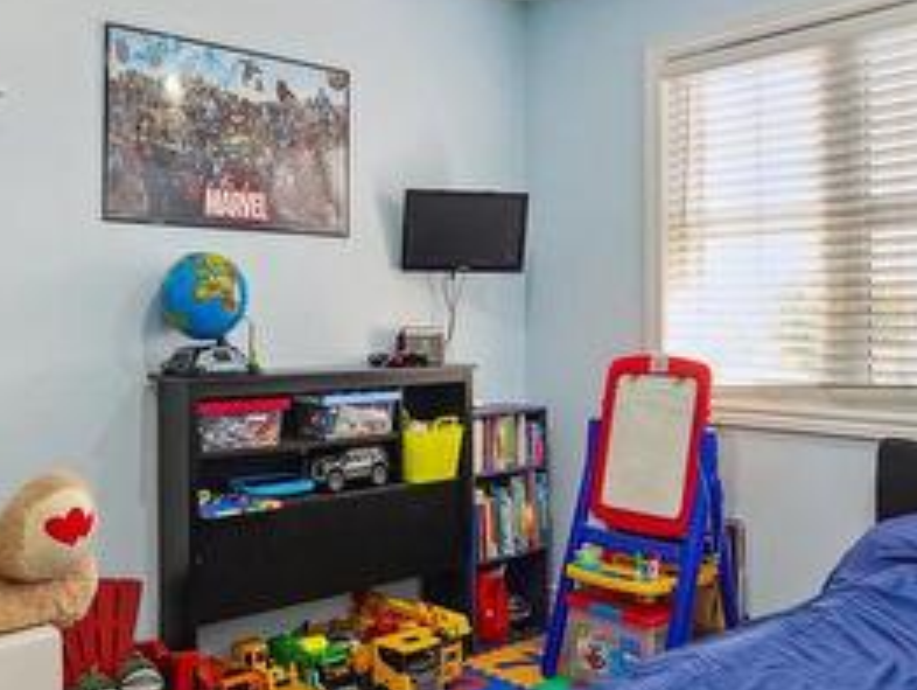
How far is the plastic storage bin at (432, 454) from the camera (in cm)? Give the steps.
Edges: (436, 418), (436, 482)
Real span ~ 22.9 cm
Apparent span = 482 - 418 = 64 px
Focal length ~ 950 px
Distance = focal length * real span / apparent span = 950 * 22.9 / 64 = 339.9 cm
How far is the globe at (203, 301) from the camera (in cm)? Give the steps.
Edges: (158, 295), (249, 295)
Real span ~ 28.6 cm
Apparent span = 249 - 158 = 91 px
Distance = focal length * real span / apparent span = 950 * 28.6 / 91 = 298.6 cm
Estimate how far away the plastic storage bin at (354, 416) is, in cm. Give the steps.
Edges: (296, 420), (398, 412)
Real span ~ 34.6 cm
Apparent span = sqrt((398 - 296)**2 + (420 - 412)**2) = 102 px
Distance = focal length * real span / apparent span = 950 * 34.6 / 102 = 322.3 cm
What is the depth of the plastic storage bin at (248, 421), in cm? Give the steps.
Edges: (196, 427), (284, 423)
Real span ~ 27.8 cm
Apparent span = sqrt((284 - 196)**2 + (427 - 423)**2) = 88 px
Distance = focal length * real span / apparent span = 950 * 27.8 / 88 = 300.1 cm
